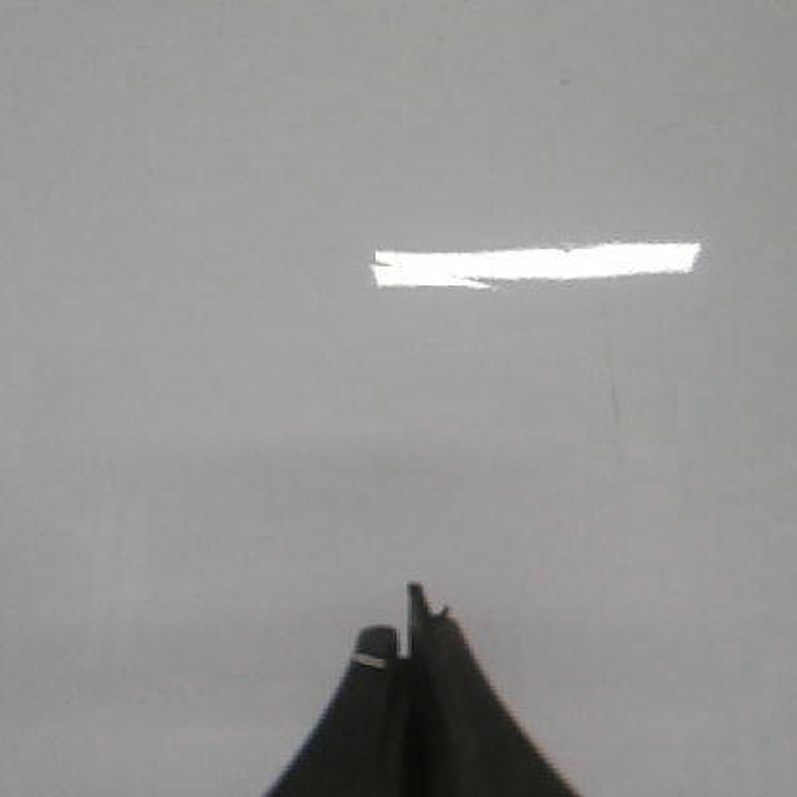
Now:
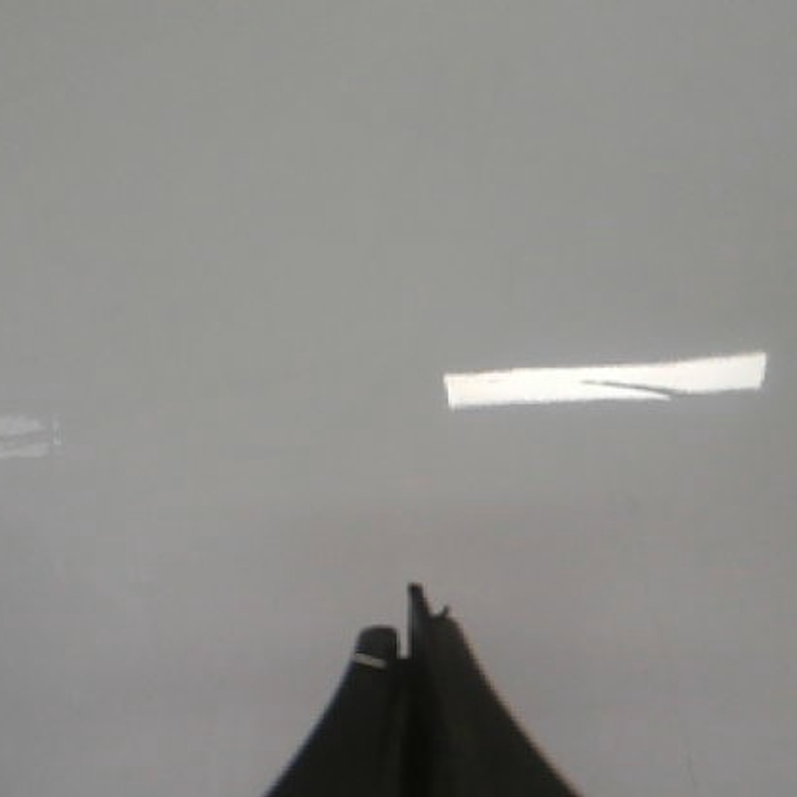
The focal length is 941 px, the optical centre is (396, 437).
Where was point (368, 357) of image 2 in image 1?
out of view
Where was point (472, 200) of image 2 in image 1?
out of view
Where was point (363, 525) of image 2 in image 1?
[225, 102]
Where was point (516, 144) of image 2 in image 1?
out of view
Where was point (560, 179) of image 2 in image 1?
out of view
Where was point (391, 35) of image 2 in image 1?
out of view
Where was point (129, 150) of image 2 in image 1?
out of view
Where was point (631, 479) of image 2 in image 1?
[557, 42]
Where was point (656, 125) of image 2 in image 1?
out of view
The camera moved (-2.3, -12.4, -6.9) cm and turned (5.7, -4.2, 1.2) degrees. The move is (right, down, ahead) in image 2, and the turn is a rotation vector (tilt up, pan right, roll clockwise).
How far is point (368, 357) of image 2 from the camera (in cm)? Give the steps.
In image 1: out of view, so can't triangulate
Depth by eye ~ 42.4 cm
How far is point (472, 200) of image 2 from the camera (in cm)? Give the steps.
In image 1: out of view, so can't triangulate
Depth by eye ~ 42.0 cm
